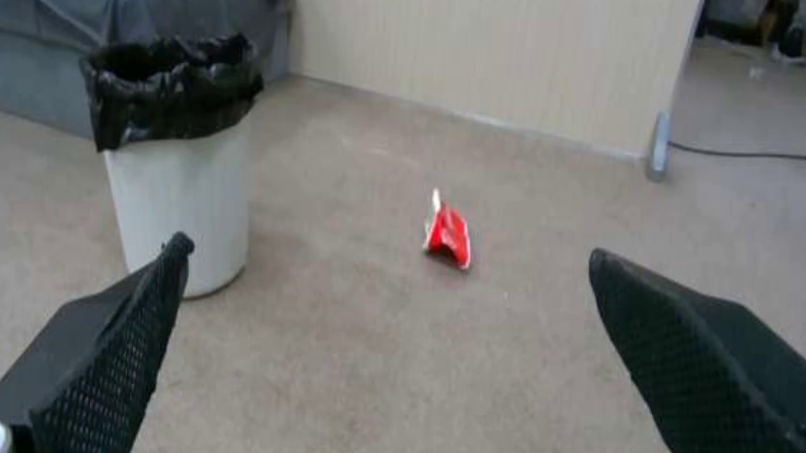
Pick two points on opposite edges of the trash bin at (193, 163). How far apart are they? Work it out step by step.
Physical size ≈ 19.3 cm
Opposite edges: (109, 179), (247, 153)
Size in pixels = sqrt((247 - 109)^2 + (179 - 153)^2) = 140 px
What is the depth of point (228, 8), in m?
1.25
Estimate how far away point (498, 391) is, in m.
0.62
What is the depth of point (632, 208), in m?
1.10
